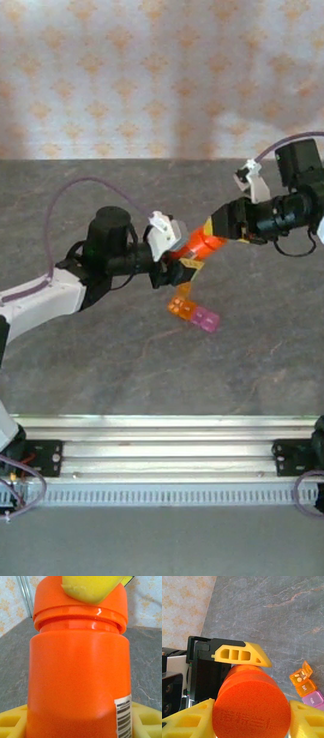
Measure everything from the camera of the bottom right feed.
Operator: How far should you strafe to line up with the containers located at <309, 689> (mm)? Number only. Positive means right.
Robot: 123
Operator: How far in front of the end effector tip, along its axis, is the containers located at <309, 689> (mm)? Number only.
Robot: 163
